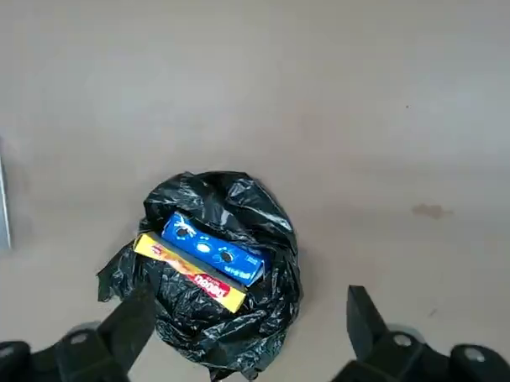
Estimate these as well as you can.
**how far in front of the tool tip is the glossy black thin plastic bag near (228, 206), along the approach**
Approximately 0.371 m.

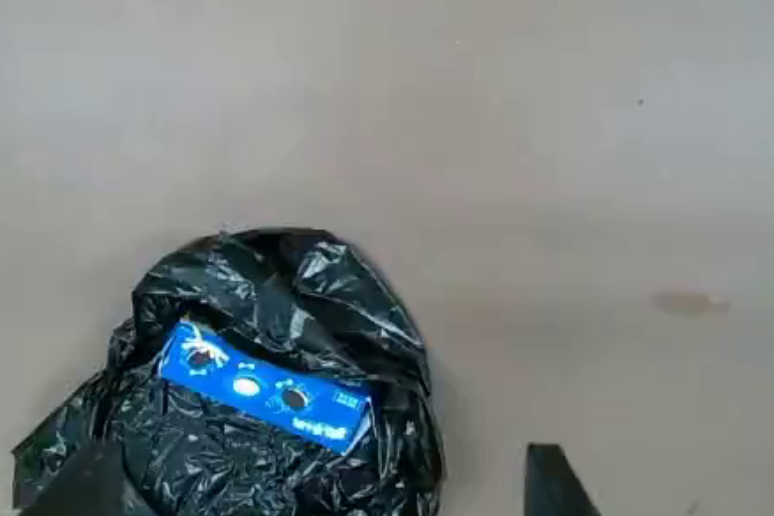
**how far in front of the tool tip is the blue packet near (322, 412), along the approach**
Approximately 0.409 m.

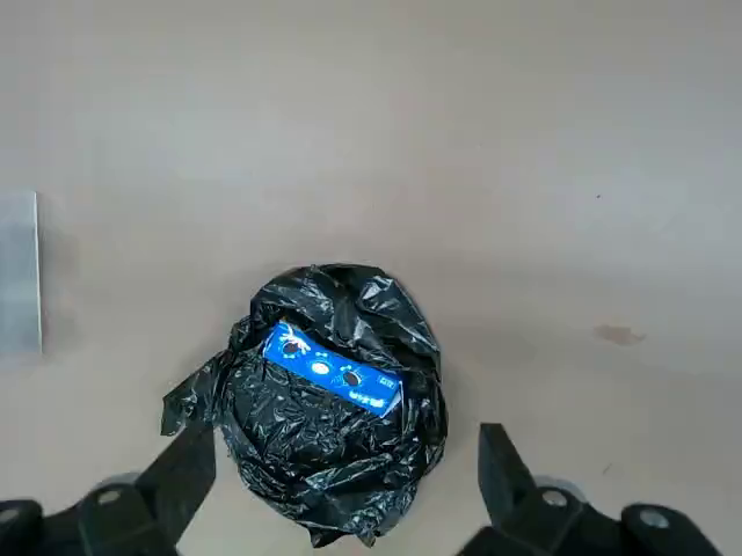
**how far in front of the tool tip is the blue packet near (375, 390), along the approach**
Approximately 0.405 m.

